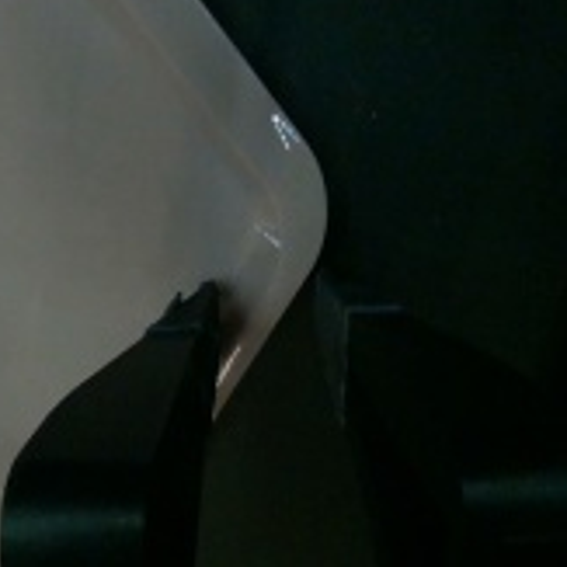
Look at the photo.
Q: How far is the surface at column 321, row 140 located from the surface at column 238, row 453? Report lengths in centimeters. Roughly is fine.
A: 8 centimeters.
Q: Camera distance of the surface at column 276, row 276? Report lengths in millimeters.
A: 146 millimeters.
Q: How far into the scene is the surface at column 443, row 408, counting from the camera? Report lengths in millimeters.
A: 84 millimeters.
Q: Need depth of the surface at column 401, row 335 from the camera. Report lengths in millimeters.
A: 108 millimeters.
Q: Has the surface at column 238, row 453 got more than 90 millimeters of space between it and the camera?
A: Yes.
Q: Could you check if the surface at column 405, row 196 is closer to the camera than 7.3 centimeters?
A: No.
